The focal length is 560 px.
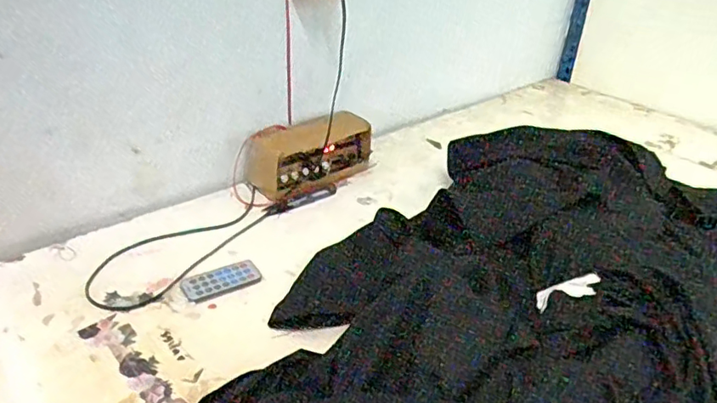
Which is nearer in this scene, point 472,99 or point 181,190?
point 181,190

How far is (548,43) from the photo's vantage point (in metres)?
1.23

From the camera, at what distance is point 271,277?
64.2 centimetres

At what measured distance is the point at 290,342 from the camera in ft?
1.87

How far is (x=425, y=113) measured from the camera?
1072 mm

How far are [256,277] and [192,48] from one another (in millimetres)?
301

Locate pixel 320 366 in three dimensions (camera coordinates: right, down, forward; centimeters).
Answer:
(-3.3, 14.2, 48.1)

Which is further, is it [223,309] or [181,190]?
[181,190]

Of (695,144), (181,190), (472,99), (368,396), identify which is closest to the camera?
(368,396)

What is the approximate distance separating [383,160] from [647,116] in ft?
1.94

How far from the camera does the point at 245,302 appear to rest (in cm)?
60.6

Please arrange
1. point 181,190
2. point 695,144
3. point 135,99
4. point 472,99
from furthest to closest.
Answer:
1. point 472,99
2. point 695,144
3. point 181,190
4. point 135,99

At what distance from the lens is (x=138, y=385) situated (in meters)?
0.51

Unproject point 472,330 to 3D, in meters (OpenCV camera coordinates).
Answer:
(0.102, 0.115, 0.499)

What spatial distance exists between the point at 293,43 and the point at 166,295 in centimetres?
38.6

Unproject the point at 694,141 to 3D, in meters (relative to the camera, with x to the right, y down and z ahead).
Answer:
(0.614, -0.109, 1.018)

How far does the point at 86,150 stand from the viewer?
646 mm

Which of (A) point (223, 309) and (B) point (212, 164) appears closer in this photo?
(A) point (223, 309)

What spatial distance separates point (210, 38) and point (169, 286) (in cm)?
31.9

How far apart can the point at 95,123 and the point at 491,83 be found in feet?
2.64

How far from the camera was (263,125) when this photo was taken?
0.82 m

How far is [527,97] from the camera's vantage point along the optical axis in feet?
3.83

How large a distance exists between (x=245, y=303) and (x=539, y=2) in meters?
0.93
